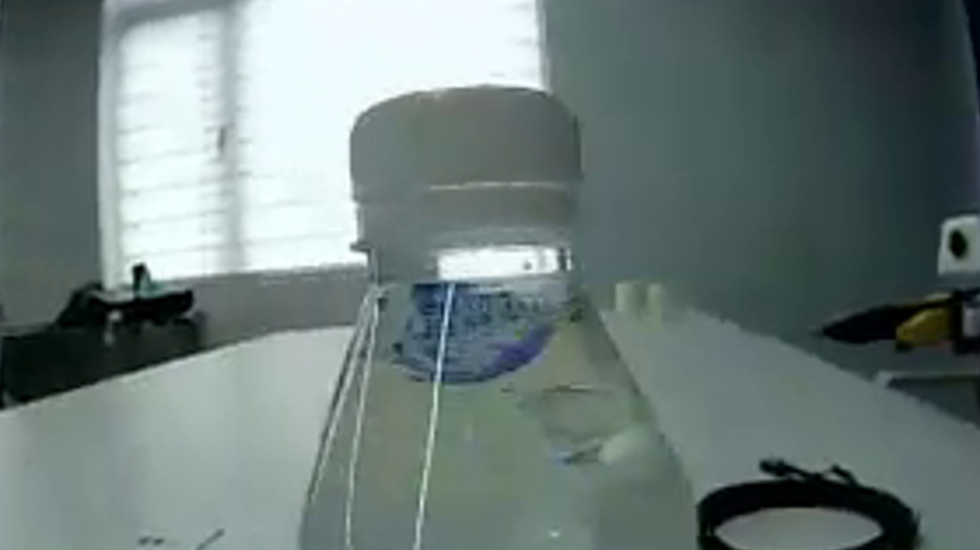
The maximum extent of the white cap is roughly 3.0 cm.
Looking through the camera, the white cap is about 8.7 cm away.
